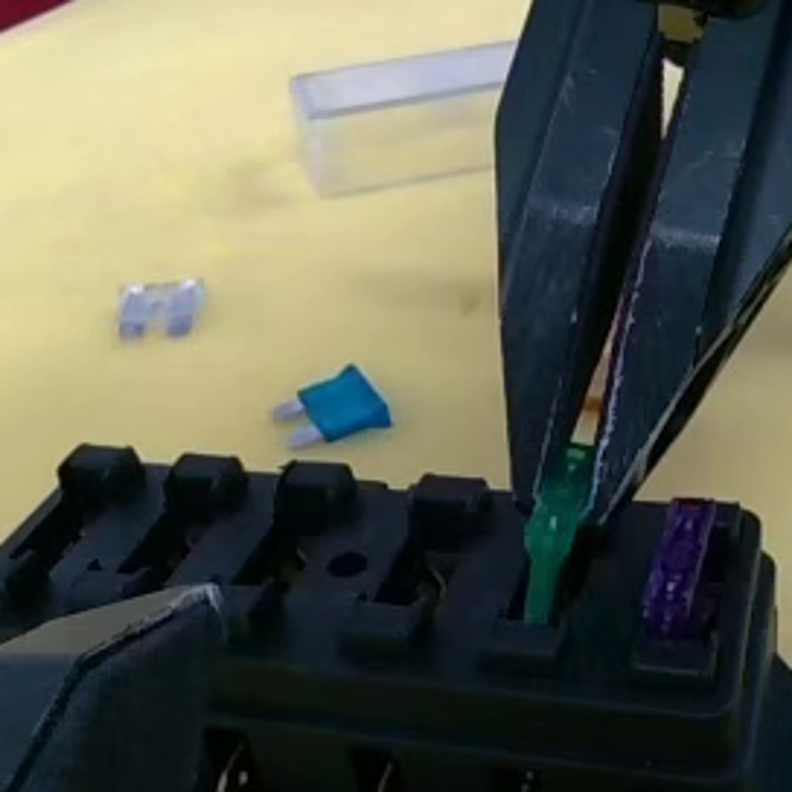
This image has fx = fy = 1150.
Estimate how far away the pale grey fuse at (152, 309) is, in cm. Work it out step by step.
Physical size ≈ 1.9 cm
Edge pixels: (116, 312), (203, 307)
Size in the image = √((203 - 116)² + (312 - 307)²) = 87 px
Depth = focal length · physical size / size in the image = 1150 · 1.9 / 87 = 25.1 cm
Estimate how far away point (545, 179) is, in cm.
12.0
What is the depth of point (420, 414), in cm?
21.5
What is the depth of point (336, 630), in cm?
12.1
